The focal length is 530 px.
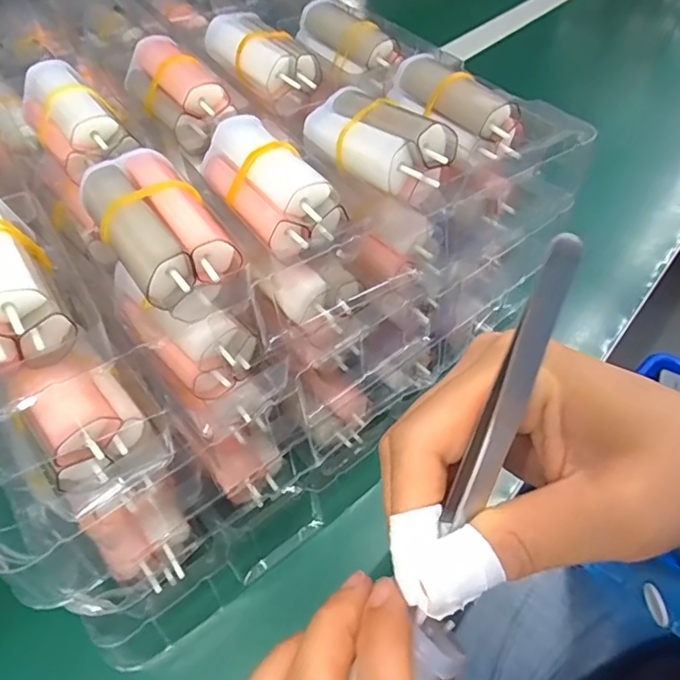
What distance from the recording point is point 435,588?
14.7 cm

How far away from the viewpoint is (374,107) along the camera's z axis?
22.0 cm

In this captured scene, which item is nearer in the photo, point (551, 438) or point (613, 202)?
point (551, 438)

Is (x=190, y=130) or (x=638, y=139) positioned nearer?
(x=190, y=130)

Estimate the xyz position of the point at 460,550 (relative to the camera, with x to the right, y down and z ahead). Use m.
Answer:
(0.034, 0.059, 0.148)

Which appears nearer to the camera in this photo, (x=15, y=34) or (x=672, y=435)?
(x=672, y=435)

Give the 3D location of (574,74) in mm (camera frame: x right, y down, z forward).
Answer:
(385, -436, 872)

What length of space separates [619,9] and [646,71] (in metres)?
0.100

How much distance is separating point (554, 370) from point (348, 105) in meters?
0.149

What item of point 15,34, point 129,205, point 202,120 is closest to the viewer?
point 129,205

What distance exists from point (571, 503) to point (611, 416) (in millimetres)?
26

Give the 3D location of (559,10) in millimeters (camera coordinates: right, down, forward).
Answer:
(328, -492, 793)

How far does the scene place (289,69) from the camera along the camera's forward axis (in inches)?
10.66

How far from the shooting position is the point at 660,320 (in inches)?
56.36

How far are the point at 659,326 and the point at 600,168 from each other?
2.036ft

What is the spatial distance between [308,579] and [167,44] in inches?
10.88

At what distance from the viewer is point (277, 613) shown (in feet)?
0.809

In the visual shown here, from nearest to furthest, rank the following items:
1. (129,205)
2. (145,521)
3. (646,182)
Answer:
(129,205)
(145,521)
(646,182)

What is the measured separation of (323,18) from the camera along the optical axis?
0.306m

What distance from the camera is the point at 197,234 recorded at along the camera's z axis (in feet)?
0.596

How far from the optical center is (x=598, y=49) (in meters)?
0.828

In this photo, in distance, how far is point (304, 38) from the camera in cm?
31.2

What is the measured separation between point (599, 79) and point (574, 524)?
3.071ft
